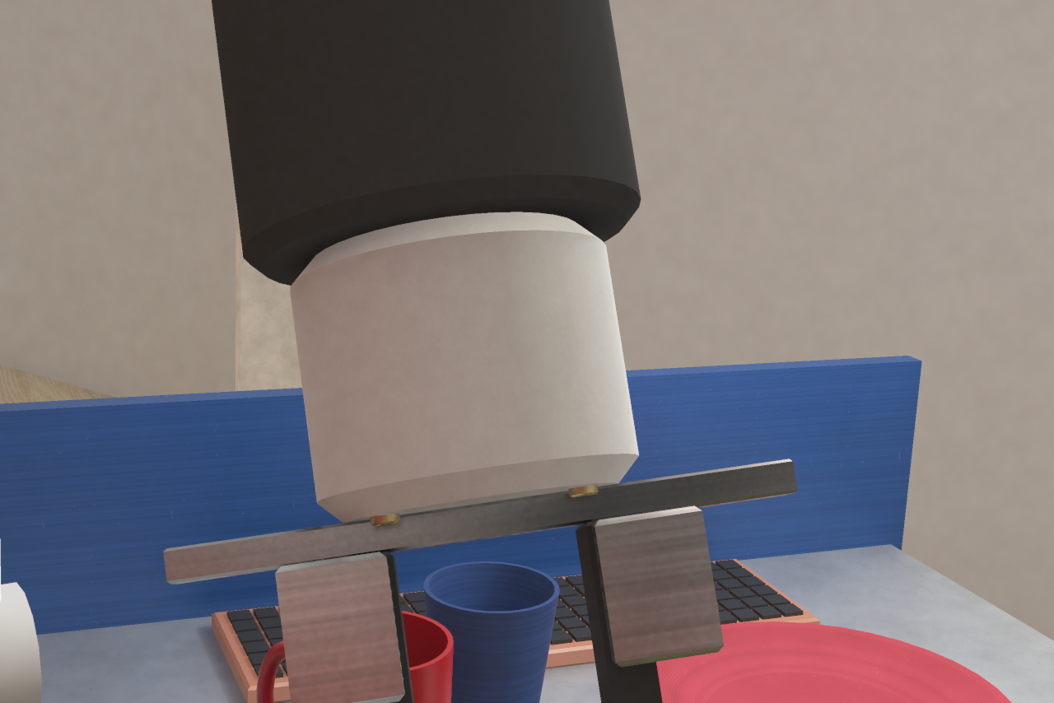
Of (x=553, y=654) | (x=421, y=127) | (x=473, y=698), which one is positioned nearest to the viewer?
(x=421, y=127)

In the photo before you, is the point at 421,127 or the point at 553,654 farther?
the point at 553,654

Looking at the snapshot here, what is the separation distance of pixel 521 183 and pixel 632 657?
8.0 centimetres

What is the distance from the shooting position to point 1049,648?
1177 millimetres

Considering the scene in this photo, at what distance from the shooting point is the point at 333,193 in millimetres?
249

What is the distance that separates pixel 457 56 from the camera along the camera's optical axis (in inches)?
9.82

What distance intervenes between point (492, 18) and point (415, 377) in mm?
59

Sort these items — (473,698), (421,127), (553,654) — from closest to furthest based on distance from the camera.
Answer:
(421,127) < (473,698) < (553,654)

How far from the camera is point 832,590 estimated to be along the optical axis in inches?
50.02

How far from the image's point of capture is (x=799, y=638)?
1.137 metres

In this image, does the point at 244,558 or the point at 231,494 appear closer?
the point at 244,558

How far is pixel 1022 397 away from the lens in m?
2.927

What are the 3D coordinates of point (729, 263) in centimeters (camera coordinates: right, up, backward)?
(42.1, 18.4, -324.1)

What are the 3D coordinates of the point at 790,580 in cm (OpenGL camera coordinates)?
(21.7, -18.9, -128.8)

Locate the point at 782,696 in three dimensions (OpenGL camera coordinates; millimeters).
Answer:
(175, -236, -1067)

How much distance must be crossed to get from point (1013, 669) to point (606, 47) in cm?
97.2

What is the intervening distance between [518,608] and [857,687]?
0.857ft

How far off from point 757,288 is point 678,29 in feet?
1.836

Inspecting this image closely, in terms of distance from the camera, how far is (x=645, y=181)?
3328 mm

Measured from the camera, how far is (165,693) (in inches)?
40.80

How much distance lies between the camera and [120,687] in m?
1.041

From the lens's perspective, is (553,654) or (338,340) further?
(553,654)

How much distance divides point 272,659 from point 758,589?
46.2 cm
